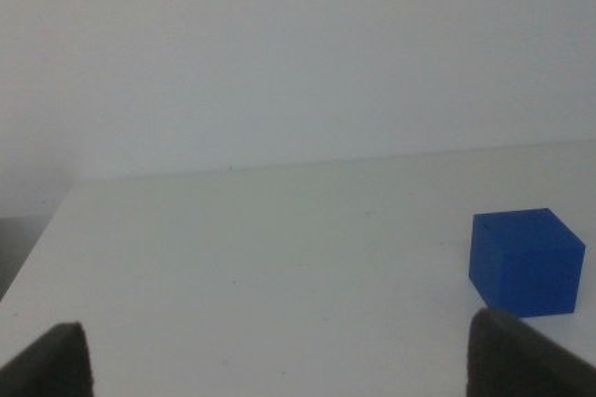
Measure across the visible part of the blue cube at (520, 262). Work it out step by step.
Real size ≈ 7.0 cm
Edge pixels: (470, 262), (581, 262)
Size in the image = 581 − 470 = 111 px
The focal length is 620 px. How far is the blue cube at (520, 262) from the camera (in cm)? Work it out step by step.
Distance from the camera = focal length × real size ÷ size in the image = 620 × 7.0 ÷ 111 = 39.1 cm
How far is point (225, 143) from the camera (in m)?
0.651
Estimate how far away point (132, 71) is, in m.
0.616
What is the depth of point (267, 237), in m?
0.526
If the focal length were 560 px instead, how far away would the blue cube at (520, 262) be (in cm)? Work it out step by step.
Distance from the camera = focal length × real size ÷ size in the image = 560 × 7.0 ÷ 111 = 35.3 cm
